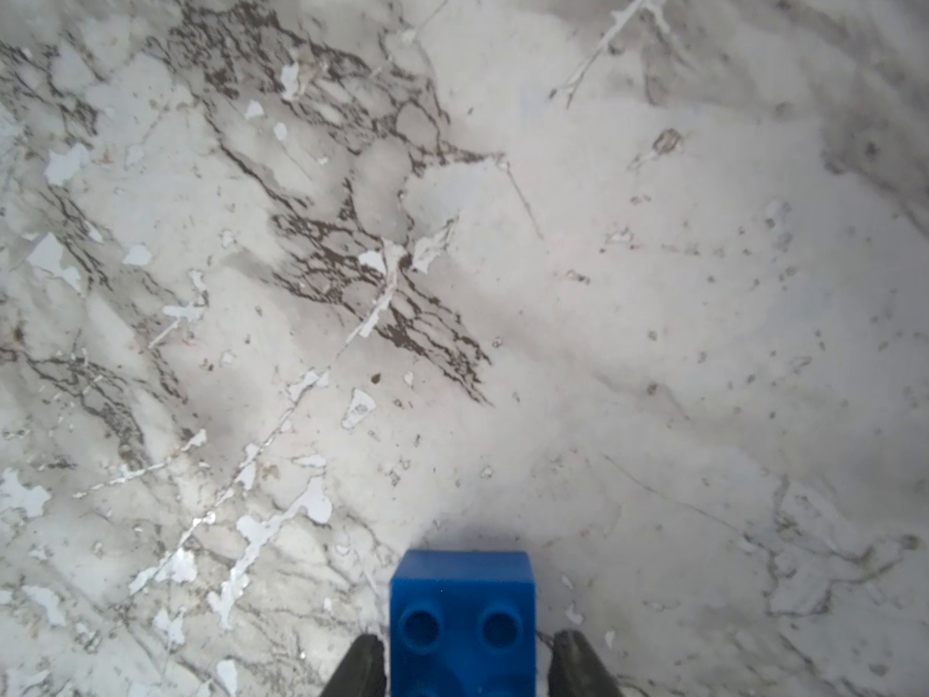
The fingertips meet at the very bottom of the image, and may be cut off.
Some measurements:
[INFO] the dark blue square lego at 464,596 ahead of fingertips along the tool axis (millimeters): 6
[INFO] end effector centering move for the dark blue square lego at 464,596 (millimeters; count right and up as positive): [1, 12]
